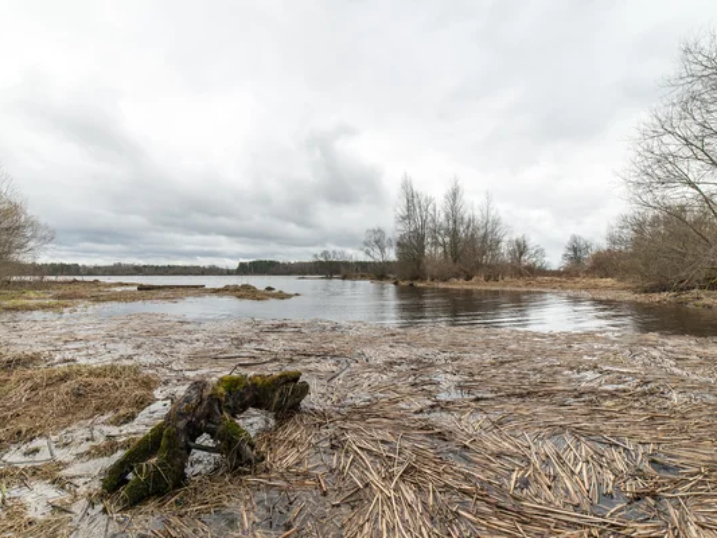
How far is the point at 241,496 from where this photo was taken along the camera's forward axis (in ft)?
8.55

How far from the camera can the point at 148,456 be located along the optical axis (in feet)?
8.99

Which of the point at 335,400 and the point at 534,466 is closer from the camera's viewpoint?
the point at 534,466

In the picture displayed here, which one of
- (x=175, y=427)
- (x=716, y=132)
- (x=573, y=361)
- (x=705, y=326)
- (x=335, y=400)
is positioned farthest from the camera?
(x=716, y=132)

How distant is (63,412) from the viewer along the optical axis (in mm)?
4010

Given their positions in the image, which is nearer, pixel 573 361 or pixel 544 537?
pixel 544 537

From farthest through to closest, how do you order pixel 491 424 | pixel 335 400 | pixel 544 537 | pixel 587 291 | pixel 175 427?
pixel 587 291
pixel 335 400
pixel 491 424
pixel 175 427
pixel 544 537

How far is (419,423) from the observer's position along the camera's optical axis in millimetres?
3986

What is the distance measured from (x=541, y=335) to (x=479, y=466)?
831 cm

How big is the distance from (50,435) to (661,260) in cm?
3209

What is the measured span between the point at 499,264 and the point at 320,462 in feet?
184

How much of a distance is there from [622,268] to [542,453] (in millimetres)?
35240

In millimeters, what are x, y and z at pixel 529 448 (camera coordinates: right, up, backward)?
(1692, -1798, -3396)

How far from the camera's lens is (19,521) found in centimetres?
220

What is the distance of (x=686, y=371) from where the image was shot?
6121mm

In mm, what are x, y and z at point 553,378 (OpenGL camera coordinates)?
(3277, -1862, -5779)

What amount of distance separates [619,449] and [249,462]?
11.7ft

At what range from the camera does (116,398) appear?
14.6 ft

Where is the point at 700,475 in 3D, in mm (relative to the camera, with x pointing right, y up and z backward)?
(2789, -1697, -2866)

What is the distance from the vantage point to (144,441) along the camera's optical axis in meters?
2.75

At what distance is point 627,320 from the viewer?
13.4 metres

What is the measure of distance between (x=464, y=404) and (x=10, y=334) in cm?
1313

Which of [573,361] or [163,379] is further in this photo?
[573,361]
